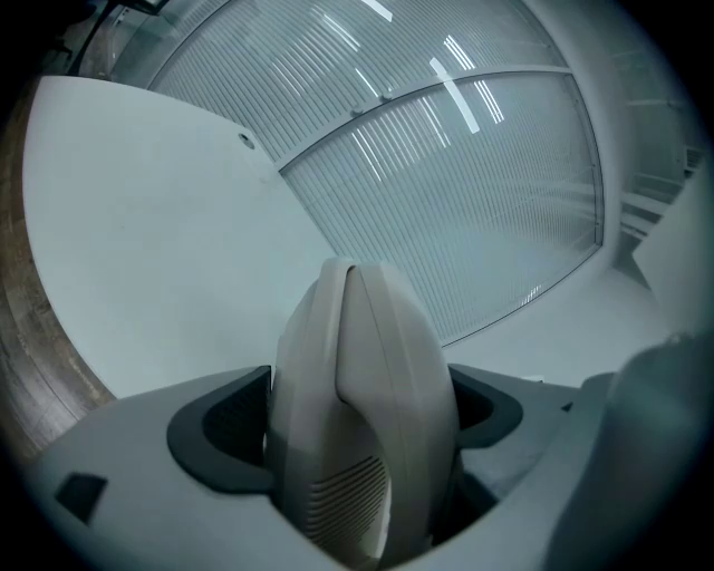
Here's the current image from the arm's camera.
Q: What's the distance to the surface at (465, 202) from the camera position (mm)?
A: 525
Q: Please report the distance between the lens and the surface at (297, 269). In mm, please.
A: 336
Q: So how far is the surface at (297, 269) from the surface at (228, 160) (mm)?
A: 290
